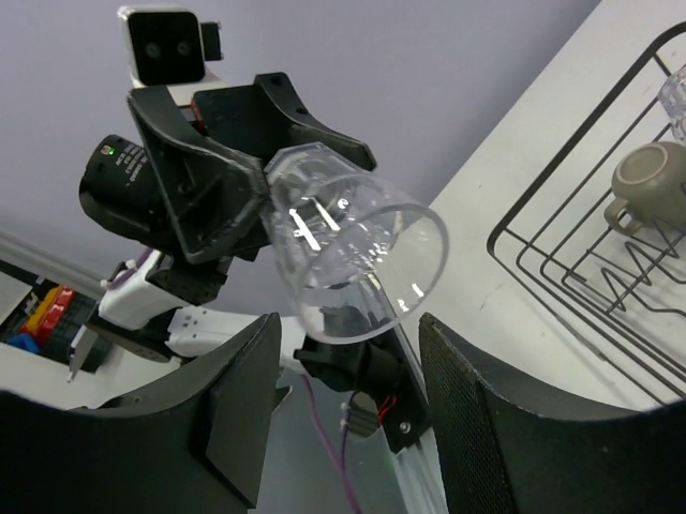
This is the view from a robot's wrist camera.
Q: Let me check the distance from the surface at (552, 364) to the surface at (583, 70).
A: 43.4 cm
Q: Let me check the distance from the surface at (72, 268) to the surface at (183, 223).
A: 61.1 cm
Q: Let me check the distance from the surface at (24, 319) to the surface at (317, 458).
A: 326.9 cm
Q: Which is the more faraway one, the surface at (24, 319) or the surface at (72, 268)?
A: the surface at (24, 319)
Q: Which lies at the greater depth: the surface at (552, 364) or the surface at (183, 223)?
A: the surface at (552, 364)
